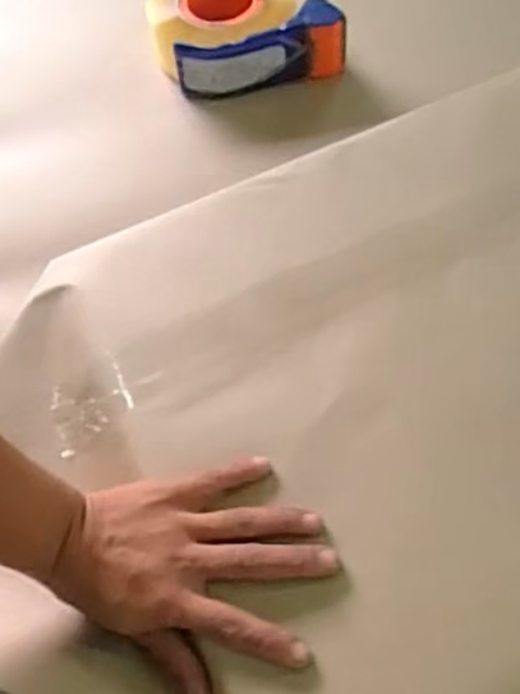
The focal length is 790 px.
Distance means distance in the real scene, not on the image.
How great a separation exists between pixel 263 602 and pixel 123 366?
173 millimetres

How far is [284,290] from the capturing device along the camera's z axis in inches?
21.09

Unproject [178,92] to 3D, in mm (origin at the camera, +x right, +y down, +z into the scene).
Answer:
(-74, -229, 694)

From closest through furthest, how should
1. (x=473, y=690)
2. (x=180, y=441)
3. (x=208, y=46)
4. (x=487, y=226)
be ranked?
(x=473, y=690) < (x=180, y=441) < (x=487, y=226) < (x=208, y=46)

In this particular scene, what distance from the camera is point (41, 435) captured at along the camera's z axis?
51.9 centimetres

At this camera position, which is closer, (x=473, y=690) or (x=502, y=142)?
(x=473, y=690)

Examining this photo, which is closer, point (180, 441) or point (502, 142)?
point (180, 441)

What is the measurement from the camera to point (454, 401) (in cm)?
49.8

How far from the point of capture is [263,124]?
676mm

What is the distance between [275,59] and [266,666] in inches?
18.91

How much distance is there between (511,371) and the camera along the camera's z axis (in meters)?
0.50

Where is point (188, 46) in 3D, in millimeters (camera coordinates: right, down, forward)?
(-60, -254, 646)

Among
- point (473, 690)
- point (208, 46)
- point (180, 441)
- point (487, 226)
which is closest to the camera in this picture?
point (473, 690)

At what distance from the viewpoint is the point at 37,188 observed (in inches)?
25.49

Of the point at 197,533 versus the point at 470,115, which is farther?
the point at 470,115

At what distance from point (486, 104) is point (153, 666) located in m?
0.46

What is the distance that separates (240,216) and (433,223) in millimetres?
139

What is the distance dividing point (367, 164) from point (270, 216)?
88 millimetres

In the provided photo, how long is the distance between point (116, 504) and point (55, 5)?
0.56 m

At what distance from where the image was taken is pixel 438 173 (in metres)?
0.58

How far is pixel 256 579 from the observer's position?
44.5 centimetres

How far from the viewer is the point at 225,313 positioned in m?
0.53

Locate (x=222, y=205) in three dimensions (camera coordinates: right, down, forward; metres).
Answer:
(-0.027, -0.105, 0.576)
